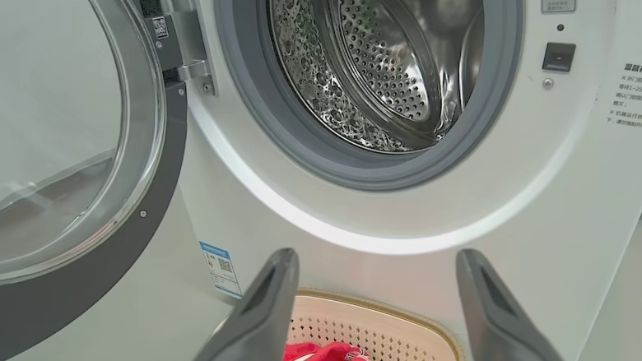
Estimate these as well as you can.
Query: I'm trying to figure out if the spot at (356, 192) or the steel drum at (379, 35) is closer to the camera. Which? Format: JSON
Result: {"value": "spot at (356, 192)"}
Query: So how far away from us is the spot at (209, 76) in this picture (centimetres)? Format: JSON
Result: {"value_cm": 49.9}
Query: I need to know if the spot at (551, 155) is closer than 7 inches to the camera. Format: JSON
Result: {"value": false}
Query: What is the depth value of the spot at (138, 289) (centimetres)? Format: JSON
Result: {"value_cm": 76.8}
